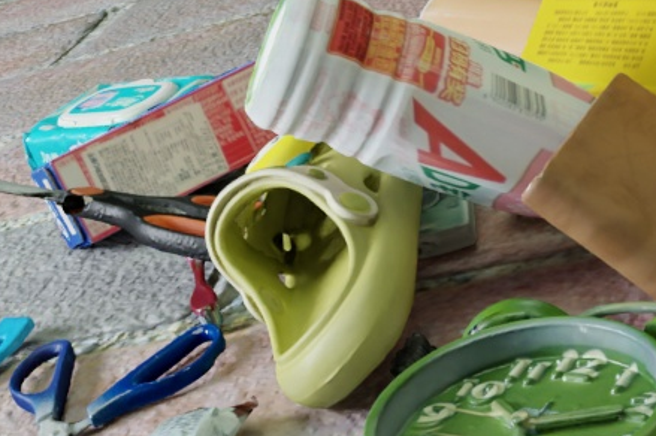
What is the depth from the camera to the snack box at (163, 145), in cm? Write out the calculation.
Edges: (52, 213), (271, 139)
Physical size across the line of sight ~ 14.3 cm
Size in pixels = sqrt((271 - 52)**2 + (213 - 139)**2) = 231 px
Focal length ~ 1370 px
Distance = focal length * physical size / size in pixels = 1370 * 14.3 / 231 = 84.8 cm
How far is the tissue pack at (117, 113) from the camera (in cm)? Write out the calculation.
Edges: (30, 168), (208, 76)
Physical size across the line of sight ~ 13.8 cm
Size in pixels = sqrt((208 - 30)**2 + (168 - 76)**2) = 200 px
Distance = focal length * physical size / size in pixels = 1370 * 13.8 / 200 = 94.5 cm
